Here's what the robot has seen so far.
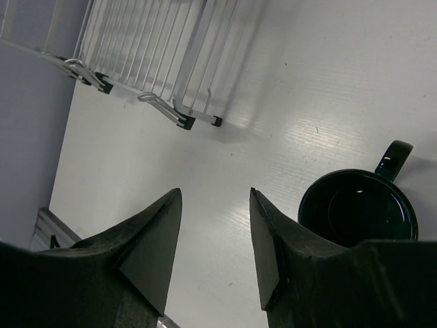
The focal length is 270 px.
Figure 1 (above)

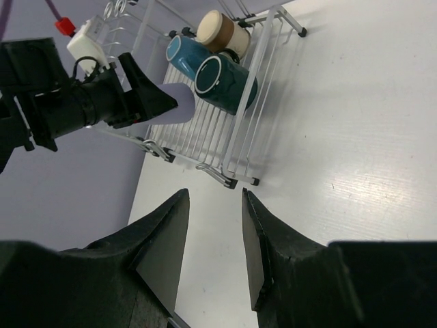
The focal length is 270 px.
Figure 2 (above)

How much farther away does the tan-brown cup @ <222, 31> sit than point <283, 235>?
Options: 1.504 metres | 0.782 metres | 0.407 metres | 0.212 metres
0.407 metres
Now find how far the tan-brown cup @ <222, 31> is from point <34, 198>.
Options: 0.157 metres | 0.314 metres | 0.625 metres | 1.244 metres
0.625 metres
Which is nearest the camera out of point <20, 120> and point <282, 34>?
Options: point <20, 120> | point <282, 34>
point <20, 120>
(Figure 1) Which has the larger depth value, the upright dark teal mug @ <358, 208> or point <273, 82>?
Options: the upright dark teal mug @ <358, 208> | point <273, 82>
point <273, 82>
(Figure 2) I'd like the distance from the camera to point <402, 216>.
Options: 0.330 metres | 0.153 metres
0.330 metres
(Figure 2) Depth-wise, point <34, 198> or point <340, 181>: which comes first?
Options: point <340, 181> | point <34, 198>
point <340, 181>
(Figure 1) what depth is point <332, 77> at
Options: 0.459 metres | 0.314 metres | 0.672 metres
0.314 metres
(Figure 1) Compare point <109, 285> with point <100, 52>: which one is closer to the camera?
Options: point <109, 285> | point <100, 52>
point <109, 285>
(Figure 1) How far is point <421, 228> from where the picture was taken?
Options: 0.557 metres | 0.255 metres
0.255 metres
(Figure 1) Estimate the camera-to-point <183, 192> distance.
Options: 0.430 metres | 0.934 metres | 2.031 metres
0.430 metres
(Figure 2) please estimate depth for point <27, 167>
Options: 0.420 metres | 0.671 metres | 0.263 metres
0.671 metres
